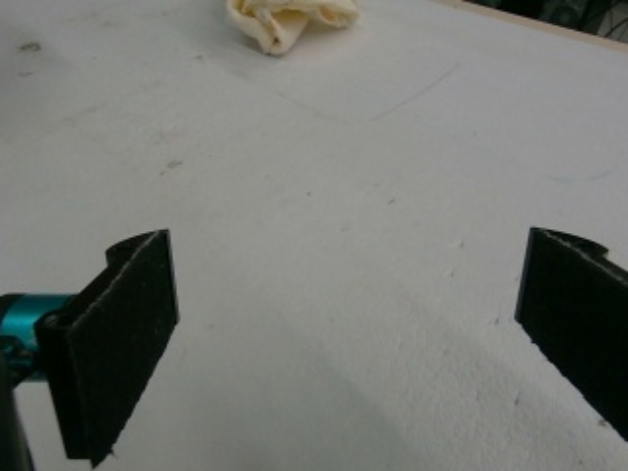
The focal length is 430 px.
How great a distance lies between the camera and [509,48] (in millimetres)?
356

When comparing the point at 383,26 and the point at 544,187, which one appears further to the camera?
the point at 383,26

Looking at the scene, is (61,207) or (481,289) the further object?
(61,207)

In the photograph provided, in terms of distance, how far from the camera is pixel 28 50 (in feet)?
1.177

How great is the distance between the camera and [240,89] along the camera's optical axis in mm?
308

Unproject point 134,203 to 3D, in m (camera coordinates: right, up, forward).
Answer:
(-0.095, 0.017, 0.223)

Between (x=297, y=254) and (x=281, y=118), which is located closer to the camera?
(x=297, y=254)

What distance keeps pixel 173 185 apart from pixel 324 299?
11.2cm

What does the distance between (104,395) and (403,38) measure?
0.377 m

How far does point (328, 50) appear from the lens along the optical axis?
35.4cm

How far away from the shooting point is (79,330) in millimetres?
63

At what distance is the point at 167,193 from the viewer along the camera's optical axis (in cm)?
22.8

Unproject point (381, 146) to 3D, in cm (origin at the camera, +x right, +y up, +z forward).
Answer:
(4.1, 5.4, 25.8)

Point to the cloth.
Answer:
(291, 18)

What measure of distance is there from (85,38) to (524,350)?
419 mm

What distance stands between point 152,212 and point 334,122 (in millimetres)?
129

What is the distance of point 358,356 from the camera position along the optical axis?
16.3 cm

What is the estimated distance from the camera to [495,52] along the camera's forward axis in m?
0.351
